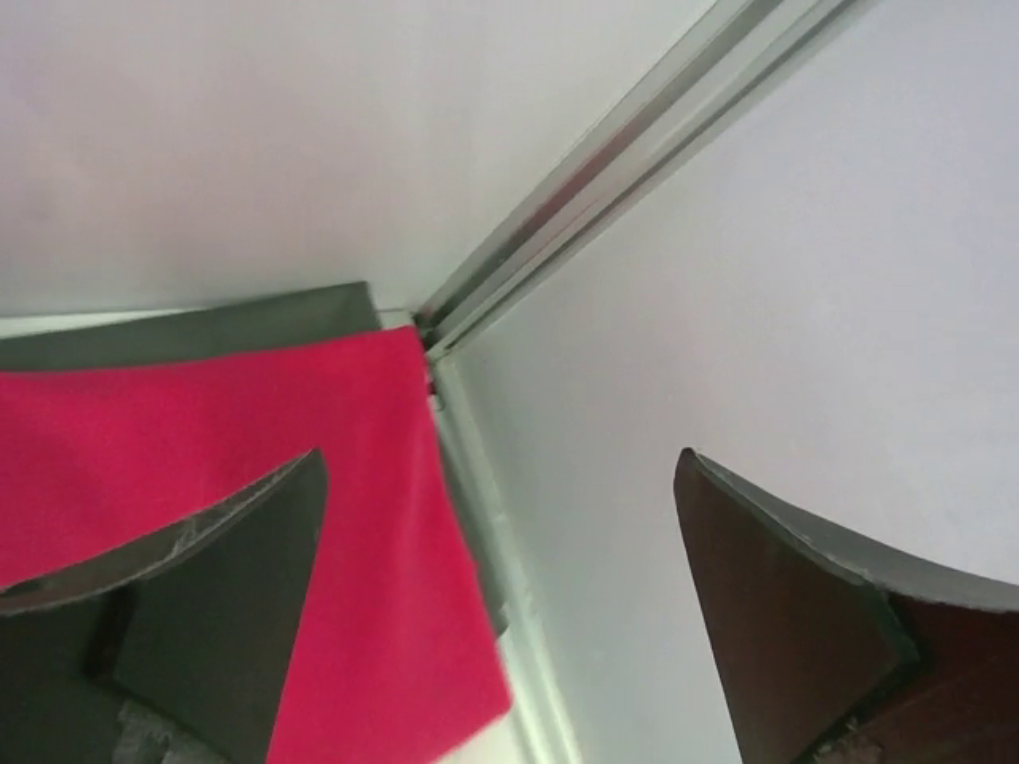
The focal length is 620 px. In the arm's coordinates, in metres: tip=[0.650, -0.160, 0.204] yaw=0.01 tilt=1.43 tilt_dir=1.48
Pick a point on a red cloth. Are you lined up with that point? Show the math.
Red cloth: pixel (112, 452)
Spot straight below the gripper: (287, 592)
Gap right in the picture ≈ -0.079 m
Gap up in the picture ≈ 0.046 m
Picture right, in the arm's axes = (cos(yaw), sin(yaw)) = (cos(0.01), sin(0.01)) = (1.000, 0.010)
Picture up, in the arm's axes = (-sin(yaw), cos(yaw)) = (-0.010, 1.000)
Move = gap right × picture right + gap up × picture up = -0.079 × (1.000, 0.010) + 0.046 × (-0.010, 1.000) = (-0.079, 0.045) m
New position = tip + move = (0.650, -0.160) + (-0.079, 0.045) = (0.571, -0.115) m
Length of the move = √((-0.079)² + 0.045²) = 0.091 m
Lined up (within 0.02 m)? 0.091 ≥ 0.02, so no
